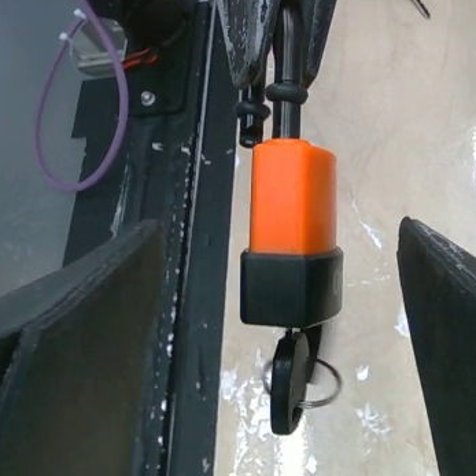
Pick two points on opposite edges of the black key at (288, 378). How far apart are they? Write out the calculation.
Actual size ≈ 2.3 cm
Edges: (283, 433), (293, 332)
Size in pixels = √((293 - 283)² + (433 - 332)²) = 101 px
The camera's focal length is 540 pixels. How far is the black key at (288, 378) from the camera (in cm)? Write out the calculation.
Depth = focal length · actual size / size in pixels = 540 · 2.3 / 101 = 12.3 cm
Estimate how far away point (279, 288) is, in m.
0.12
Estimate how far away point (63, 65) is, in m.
0.56
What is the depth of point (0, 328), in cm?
7.6
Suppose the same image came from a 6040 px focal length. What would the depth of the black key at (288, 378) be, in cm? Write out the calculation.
Depth = focal length · actual size / size in pixels = 6040 · 2.3 / 101 = 137.5 cm
